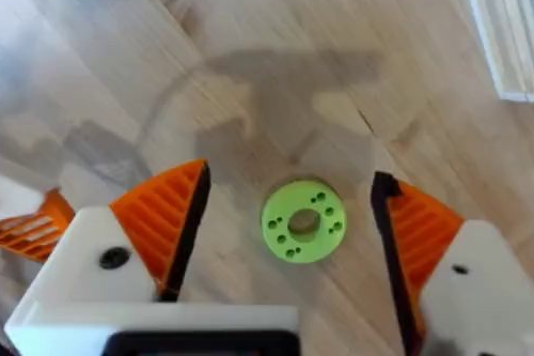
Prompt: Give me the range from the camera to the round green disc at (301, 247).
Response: about 40.8 cm

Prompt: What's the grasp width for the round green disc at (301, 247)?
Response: about 8.7 cm

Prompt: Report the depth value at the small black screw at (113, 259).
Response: about 15.9 cm

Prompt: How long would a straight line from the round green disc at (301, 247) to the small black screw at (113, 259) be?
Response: about 26.9 cm

